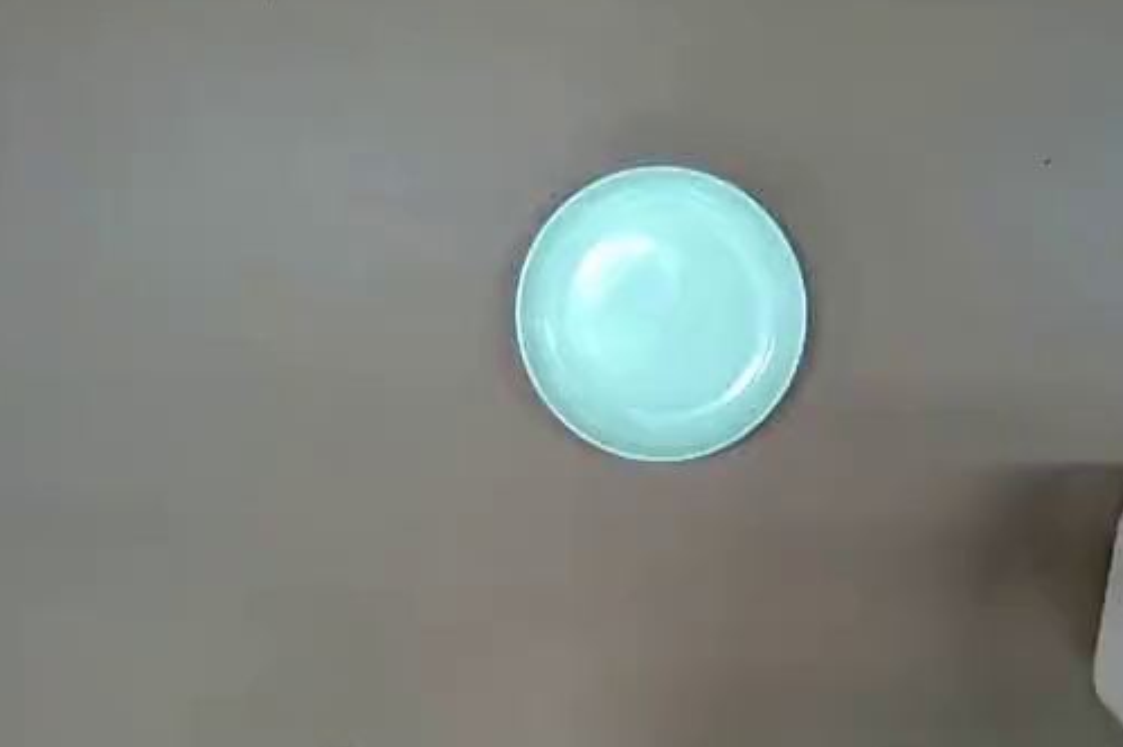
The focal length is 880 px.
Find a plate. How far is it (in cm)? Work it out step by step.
Location: (660, 284)
Edges: (661, 167), (661, 460)
Apparent size = 460 − 167 = 293 px
Physical size ≈ 19.9 cm
Depth = focal length × physical size / apparent size = 880 × 19.9 / 293 = 59.8 cm
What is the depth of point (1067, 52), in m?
0.58
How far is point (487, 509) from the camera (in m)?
0.66
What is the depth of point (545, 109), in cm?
59.3
